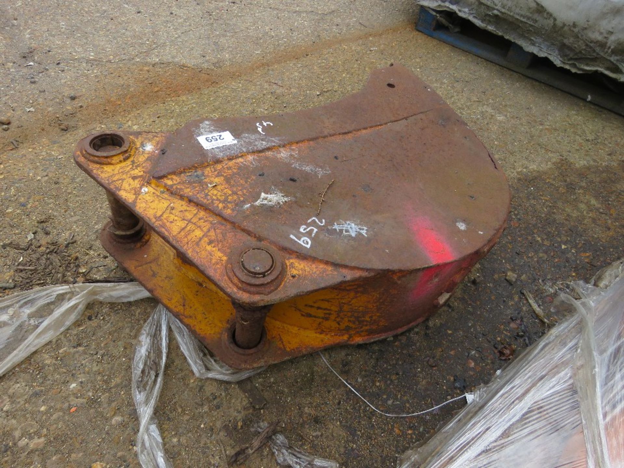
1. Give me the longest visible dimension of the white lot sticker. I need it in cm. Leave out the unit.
6.9
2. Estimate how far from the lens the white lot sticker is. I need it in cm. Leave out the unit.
117.4
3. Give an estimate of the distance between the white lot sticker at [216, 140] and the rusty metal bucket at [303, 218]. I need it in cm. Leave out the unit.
25.3
